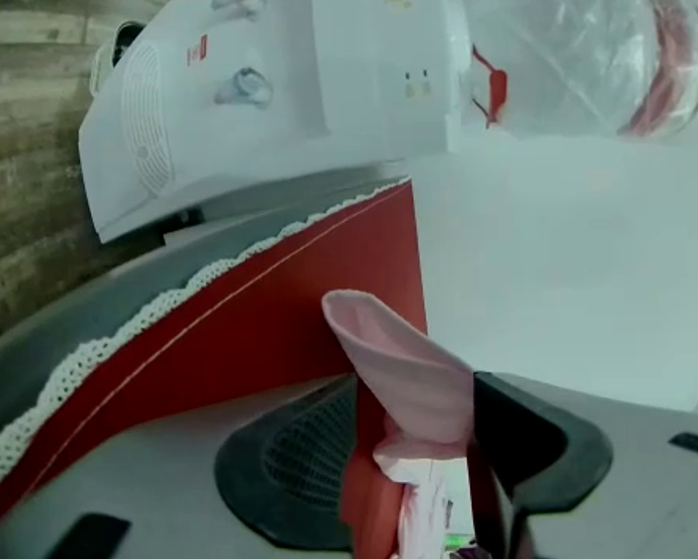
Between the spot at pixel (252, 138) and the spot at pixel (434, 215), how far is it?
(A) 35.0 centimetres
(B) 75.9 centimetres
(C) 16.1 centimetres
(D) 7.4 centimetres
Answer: A
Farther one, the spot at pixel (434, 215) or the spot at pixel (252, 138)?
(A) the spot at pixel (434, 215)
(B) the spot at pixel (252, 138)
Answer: A
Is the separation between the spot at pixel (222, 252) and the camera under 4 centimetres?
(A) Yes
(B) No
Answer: B
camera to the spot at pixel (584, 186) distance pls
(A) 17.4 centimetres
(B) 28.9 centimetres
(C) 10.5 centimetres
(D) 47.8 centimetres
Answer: B
